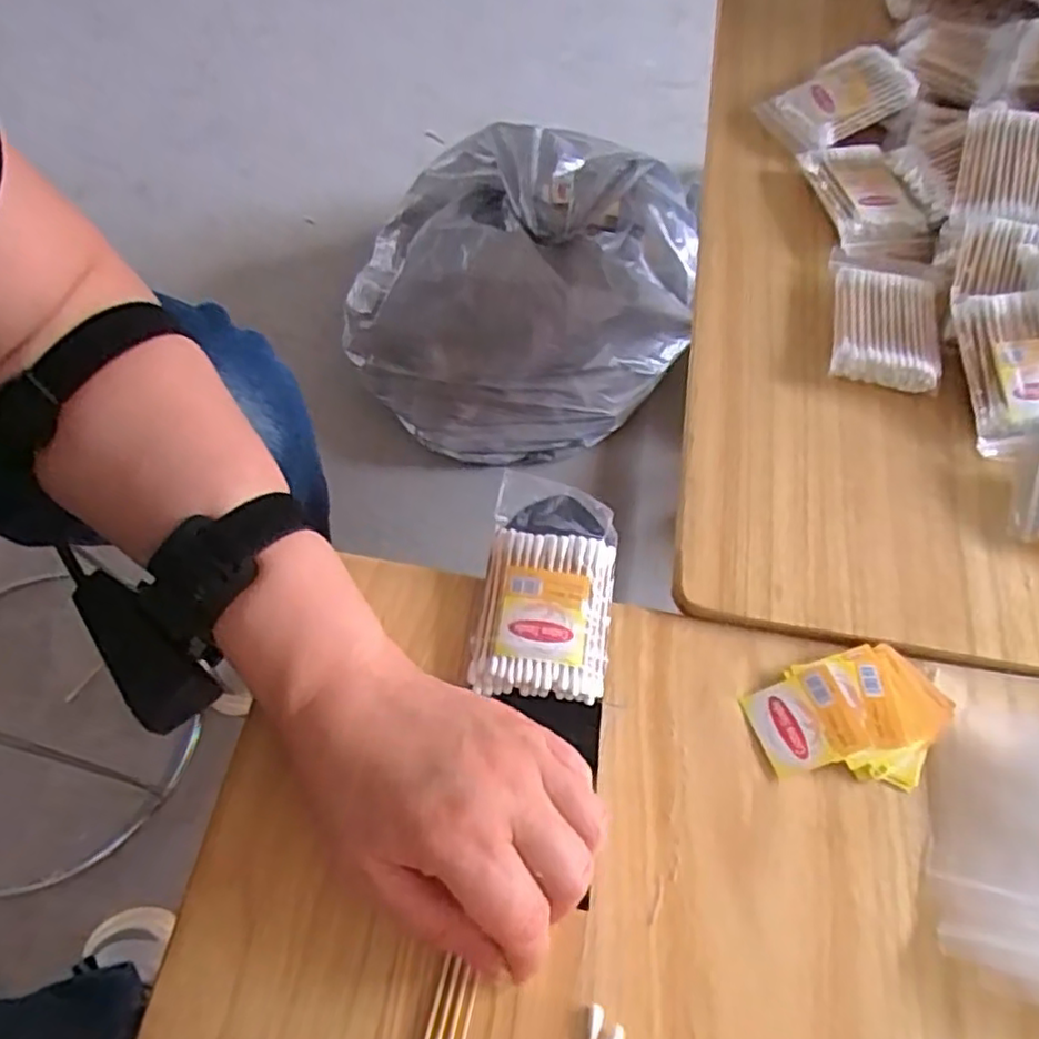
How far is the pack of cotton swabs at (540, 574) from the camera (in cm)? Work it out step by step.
Edges: (562, 483), (533, 697)
Real span ≈ 10.3 cm
Span in the image = √((562 - 533)² + (697 - 483)²) = 216 px
Focal length ≈ 740 px
Depth = focal length × real span / span in the image = 740 × 10.3 / 216 = 35.3 cm
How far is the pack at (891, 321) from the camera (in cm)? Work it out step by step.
Edges: (885, 260), (885, 388)
Real span ≈ 7.4 cm
Span in the image = 388 - 260 = 128 px
Depth = focal length × real span / span in the image = 740 × 7.4 / 128 = 42.8 cm
